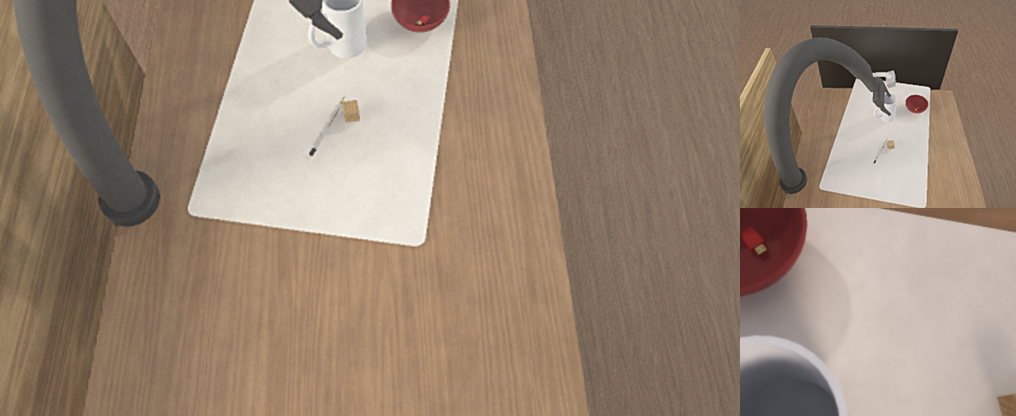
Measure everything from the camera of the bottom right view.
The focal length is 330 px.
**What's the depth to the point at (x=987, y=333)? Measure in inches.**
9.9 in

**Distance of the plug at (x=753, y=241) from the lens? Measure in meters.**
0.247 m

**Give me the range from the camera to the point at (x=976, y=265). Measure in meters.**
0.270 m

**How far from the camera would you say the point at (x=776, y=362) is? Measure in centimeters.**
16.0 cm

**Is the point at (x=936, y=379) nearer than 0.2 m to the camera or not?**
No

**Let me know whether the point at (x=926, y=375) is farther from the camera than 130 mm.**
Yes

